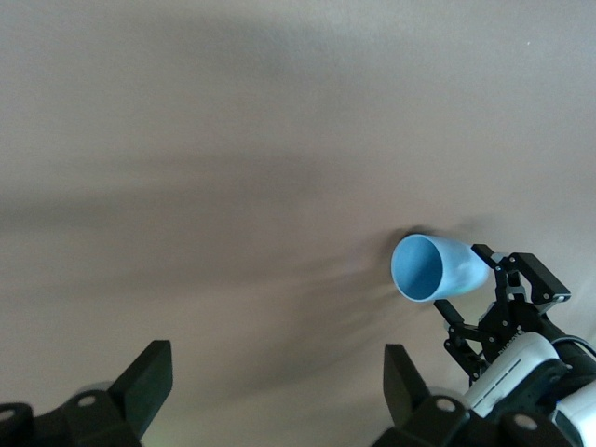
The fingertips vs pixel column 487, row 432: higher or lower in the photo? The fingertips are higher in the photo.
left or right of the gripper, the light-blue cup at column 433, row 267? The side of the gripper that the light-blue cup at column 433, row 267 is on is the right.
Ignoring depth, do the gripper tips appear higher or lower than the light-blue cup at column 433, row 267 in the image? In the image, the gripper tips appear lower than the light-blue cup at column 433, row 267.
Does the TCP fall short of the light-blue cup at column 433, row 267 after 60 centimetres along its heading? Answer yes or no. No
